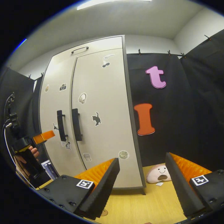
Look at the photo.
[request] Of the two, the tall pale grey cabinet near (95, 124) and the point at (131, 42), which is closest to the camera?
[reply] tall pale grey cabinet near (95, 124)
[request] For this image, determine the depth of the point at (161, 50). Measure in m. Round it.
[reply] 1.13
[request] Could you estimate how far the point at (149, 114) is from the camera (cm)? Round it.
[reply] 89
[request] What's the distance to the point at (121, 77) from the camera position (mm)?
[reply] 408
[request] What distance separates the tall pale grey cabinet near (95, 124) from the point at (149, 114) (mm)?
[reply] 646
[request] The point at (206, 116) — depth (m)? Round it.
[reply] 0.66
